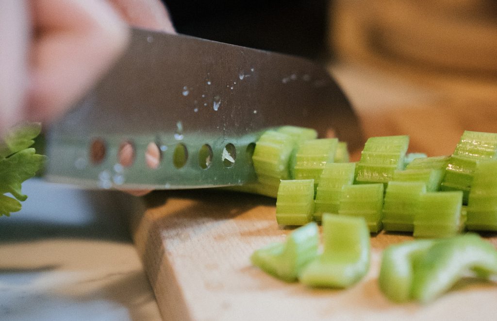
Does the chopped celery piece at pixel [339, 253] measure less than 1.8 inches from side to side?
Yes.
Give an estimate of the overall length of the chopped celery piece at pixel [339, 253]. Report lengths in inches.
~1.2 inches.
Give me the depth of the knife at pixel [190, 113]. Report lengths in inches.
~13.9 inches.
Estimate the true distance between the chopped celery piece at pixel [339, 253] and the knife at pixel [190, 113]. Report lengths in inches.
~4.0 inches.
